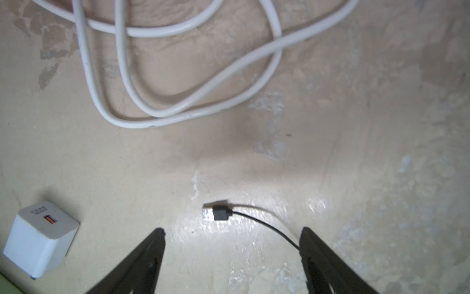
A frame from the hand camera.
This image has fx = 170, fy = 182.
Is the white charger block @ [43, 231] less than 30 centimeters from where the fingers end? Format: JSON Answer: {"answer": true}
